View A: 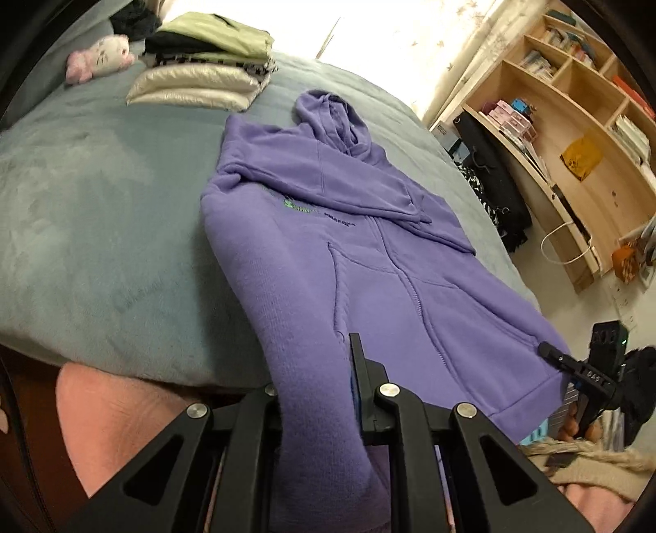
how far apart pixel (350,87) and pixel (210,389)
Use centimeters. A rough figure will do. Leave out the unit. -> 117
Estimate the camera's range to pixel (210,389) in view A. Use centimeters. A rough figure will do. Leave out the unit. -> 18
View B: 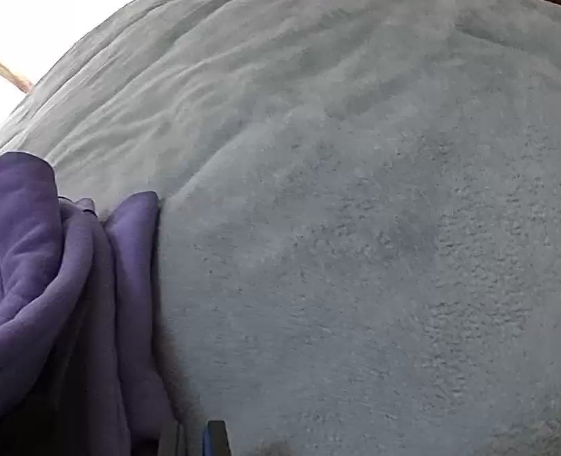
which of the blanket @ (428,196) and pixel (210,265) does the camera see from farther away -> pixel (210,265)
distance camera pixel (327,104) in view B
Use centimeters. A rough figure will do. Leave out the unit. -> 26
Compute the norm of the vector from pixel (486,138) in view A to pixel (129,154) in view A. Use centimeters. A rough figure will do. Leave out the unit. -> 149
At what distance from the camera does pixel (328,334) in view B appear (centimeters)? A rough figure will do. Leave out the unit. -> 15
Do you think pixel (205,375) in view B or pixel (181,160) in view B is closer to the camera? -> pixel (205,375) in view B
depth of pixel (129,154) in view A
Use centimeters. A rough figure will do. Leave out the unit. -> 25
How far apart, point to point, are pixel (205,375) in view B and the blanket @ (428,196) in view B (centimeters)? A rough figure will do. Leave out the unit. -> 12
